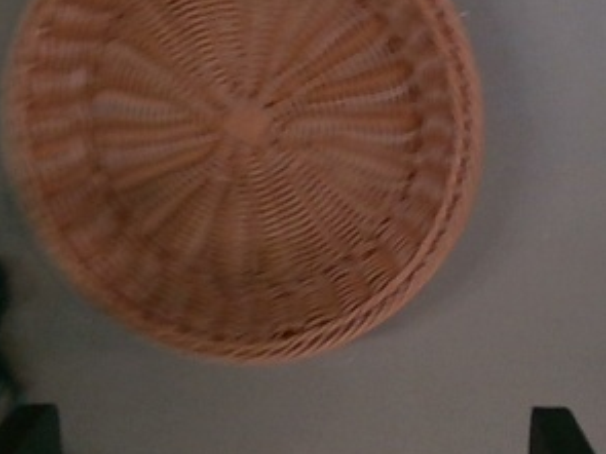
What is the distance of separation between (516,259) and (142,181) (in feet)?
0.837

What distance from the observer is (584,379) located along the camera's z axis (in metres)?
0.542

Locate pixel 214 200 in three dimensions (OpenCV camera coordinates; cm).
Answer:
(-5.8, -1.9, 53.5)

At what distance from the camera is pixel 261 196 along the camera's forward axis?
0.529 meters

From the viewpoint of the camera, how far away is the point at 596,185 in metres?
0.509

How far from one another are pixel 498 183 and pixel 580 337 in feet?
0.396

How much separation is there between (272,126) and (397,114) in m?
0.082

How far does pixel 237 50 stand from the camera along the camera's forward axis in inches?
20.03

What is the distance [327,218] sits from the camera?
52.6 cm

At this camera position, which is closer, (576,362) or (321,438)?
(576,362)

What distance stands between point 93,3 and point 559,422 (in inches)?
17.08

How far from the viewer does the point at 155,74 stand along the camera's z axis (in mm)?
522

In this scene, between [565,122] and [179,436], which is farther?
[179,436]

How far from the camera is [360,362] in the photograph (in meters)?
0.562

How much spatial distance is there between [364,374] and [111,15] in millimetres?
295

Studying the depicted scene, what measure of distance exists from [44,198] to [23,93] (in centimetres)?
6.7

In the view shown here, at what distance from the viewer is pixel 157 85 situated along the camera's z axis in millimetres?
523

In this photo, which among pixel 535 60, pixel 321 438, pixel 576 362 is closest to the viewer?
pixel 535 60

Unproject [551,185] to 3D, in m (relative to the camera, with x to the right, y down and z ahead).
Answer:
(0.164, -0.027, 0.513)

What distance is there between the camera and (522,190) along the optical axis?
0.516 m

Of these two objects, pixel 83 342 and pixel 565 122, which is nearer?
pixel 565 122

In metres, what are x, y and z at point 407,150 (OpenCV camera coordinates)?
(0.067, -0.049, 0.504)

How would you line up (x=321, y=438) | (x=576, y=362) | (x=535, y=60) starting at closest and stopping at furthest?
(x=535, y=60) < (x=576, y=362) < (x=321, y=438)
